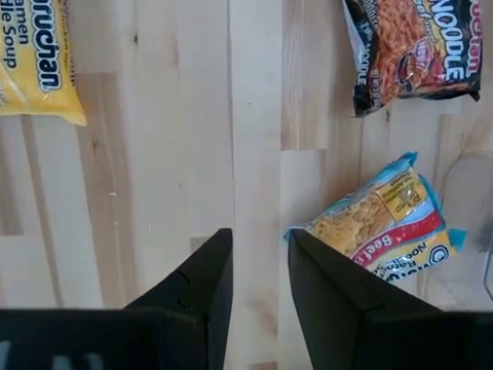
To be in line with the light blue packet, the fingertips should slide 0.11m right.
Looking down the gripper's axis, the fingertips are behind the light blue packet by 0.16m.
